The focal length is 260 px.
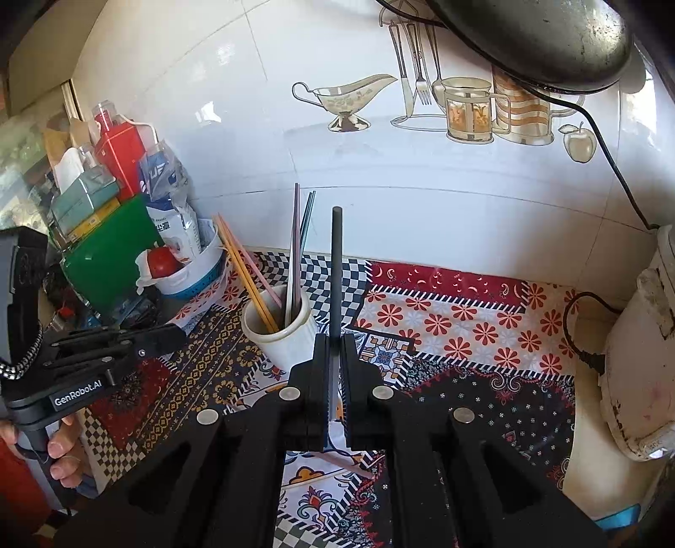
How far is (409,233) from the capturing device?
1.173 ft

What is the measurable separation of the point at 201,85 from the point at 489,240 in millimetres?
501

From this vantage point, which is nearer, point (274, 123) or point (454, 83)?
point (454, 83)

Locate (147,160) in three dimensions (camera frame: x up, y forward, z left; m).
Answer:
(0.210, 0.344, 0.325)

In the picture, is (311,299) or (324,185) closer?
(324,185)

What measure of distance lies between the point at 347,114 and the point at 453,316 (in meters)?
0.31

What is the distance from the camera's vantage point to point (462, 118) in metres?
0.21

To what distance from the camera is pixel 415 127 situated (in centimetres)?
24.9

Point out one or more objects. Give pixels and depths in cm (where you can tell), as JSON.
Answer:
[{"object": "cup", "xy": [281, 333], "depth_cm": 28.9}, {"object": "dark chopstick", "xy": [336, 270], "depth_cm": 14.0}, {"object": "white appliance", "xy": [637, 358]}, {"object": "pink stick", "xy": [342, 462], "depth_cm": 24.4}]

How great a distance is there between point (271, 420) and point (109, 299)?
0.64 metres

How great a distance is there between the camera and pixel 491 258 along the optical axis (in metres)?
0.32

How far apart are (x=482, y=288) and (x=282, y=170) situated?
1.148 ft

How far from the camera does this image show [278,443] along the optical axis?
0.06 m

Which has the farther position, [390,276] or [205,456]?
[390,276]

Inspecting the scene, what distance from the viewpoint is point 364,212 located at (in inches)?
14.44

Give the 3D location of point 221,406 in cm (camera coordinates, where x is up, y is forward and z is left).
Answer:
(-18.9, 32.8, 16.0)

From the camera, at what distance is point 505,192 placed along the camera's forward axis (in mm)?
246

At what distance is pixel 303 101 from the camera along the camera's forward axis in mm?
279
